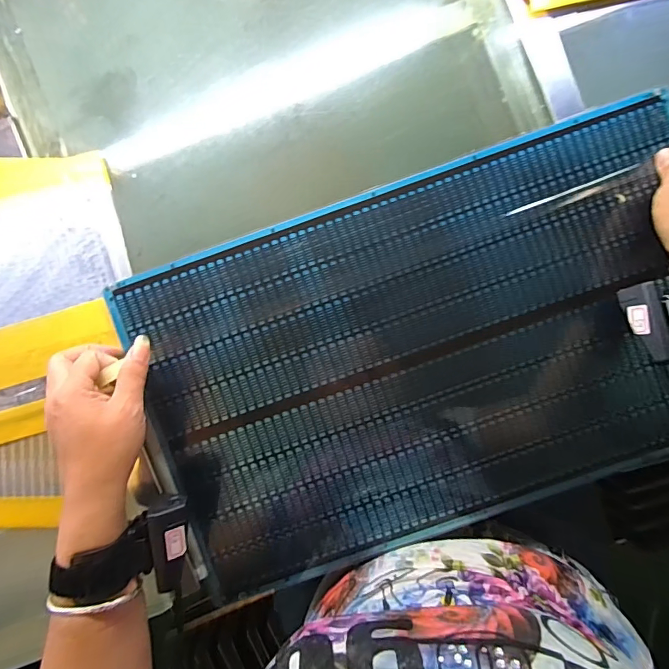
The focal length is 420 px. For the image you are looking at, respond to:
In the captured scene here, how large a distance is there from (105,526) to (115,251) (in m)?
0.233

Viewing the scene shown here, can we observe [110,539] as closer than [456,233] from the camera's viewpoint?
Yes

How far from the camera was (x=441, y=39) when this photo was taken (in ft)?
1.263

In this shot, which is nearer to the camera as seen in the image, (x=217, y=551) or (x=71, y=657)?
(x=71, y=657)

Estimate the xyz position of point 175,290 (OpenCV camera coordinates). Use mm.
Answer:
(-149, -42, 385)

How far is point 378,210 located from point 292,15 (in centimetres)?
19.9

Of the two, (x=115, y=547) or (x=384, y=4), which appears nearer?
(x=115, y=547)

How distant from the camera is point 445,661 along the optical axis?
0.695 ft

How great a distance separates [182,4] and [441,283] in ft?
1.159

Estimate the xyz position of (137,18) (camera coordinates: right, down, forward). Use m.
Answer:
(-0.183, -0.294, 0.373)

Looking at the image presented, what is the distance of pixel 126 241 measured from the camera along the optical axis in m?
0.382

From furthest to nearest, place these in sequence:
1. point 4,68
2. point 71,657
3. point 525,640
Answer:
point 4,68 > point 71,657 > point 525,640

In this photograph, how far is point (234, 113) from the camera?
381mm

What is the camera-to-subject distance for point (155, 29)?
0.373 metres

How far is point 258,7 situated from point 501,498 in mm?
514

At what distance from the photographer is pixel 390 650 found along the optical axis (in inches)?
8.70

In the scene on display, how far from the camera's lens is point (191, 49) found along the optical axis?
37.6cm

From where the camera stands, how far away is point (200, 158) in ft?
1.255

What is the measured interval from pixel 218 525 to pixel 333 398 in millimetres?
164

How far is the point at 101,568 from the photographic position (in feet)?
0.988

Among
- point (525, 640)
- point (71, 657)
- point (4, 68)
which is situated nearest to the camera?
point (525, 640)

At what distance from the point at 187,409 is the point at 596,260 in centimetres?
41.0

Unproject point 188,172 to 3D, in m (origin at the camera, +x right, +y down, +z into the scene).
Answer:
(-0.137, -0.154, 0.384)
